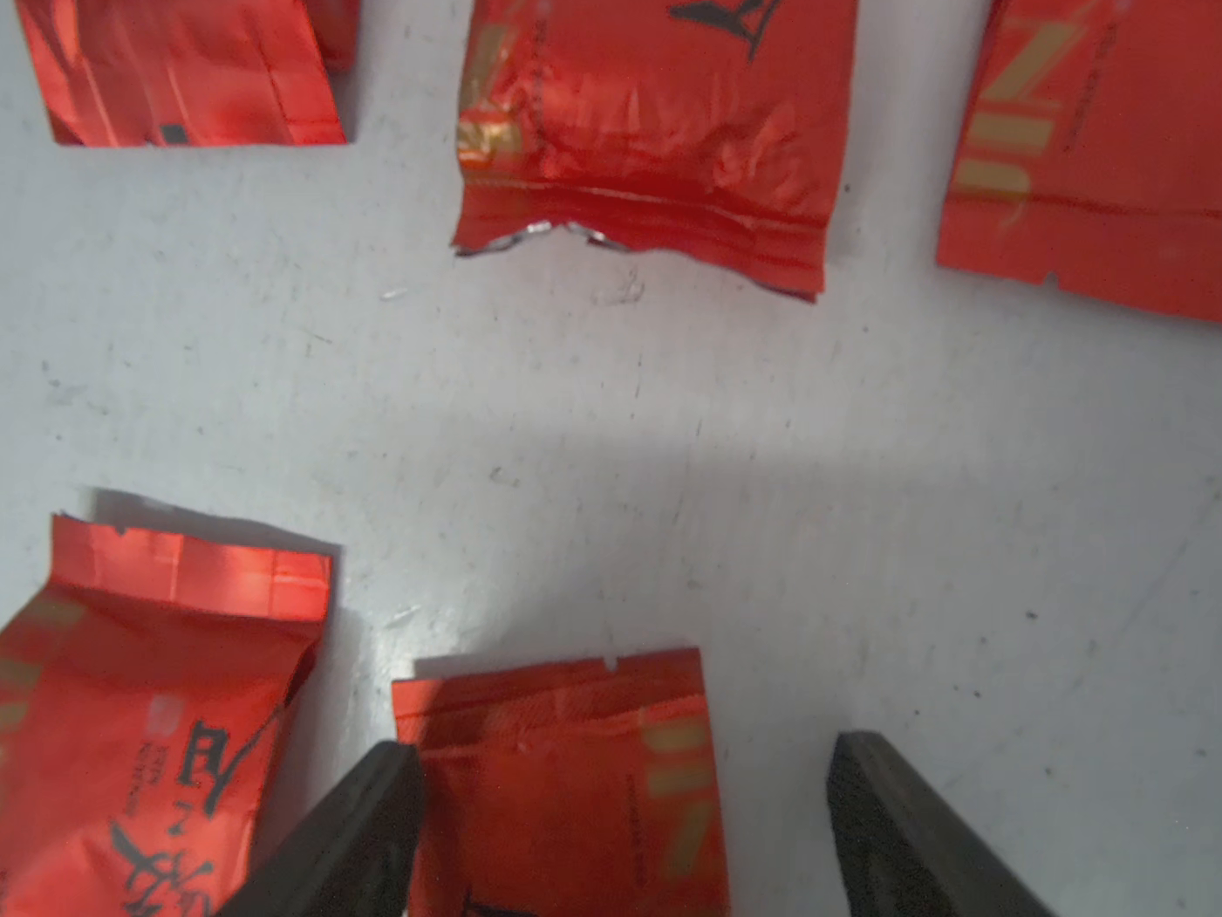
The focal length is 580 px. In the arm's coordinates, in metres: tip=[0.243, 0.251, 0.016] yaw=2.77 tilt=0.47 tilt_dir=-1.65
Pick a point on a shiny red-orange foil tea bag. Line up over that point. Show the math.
Shiny red-orange foil tea bag: pixel (558, 803)
Spot straight below the gripper: (574, 750)
Gap right in the picture ≈ -0.002 m
Gap up in the picture ≈ -0.004 m
Picture right, in the arm's axes = (cos(yaw), sin(yaw)) = (cos(2.77), sin(2.77)) = (-0.932, 0.363)
Picture up, in the arm's axes = (-sin(yaw), cos(yaw)) = (-0.363, -0.932)
Move = gap right × picture right + gap up × picture up = -0.002 × (-0.932, 0.363) + (-0.004) × (-0.363, -0.932) = (0.003, 0.003) m
Target = tip + move = (0.243, 0.251) + (0.003, 0.003) = (0.246, 0.254) m
Length of the move = √(0.003² + 0.003²) = 0.004 m
Lined up to begin with (within 0.02 m)? 0.004 < 0.02, so yes
